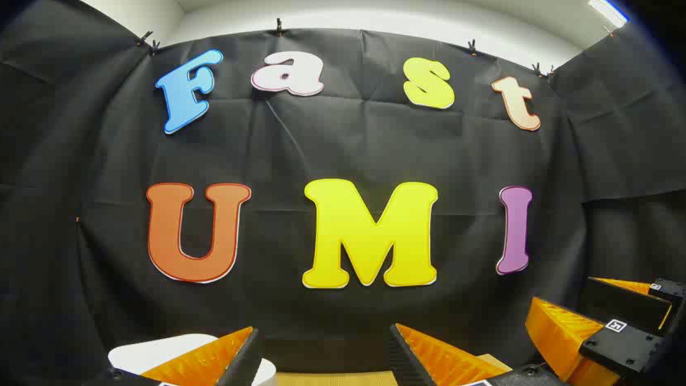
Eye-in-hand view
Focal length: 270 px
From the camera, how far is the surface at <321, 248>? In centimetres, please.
62.6 centimetres
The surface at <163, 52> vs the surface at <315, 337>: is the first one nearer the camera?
No
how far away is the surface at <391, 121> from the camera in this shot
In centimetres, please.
73.0 centimetres
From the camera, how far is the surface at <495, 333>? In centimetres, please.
62.5 centimetres
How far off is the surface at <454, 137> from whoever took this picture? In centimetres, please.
74.4 centimetres
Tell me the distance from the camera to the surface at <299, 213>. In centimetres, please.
64.1 centimetres
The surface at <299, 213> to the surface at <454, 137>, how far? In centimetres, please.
52.7 centimetres
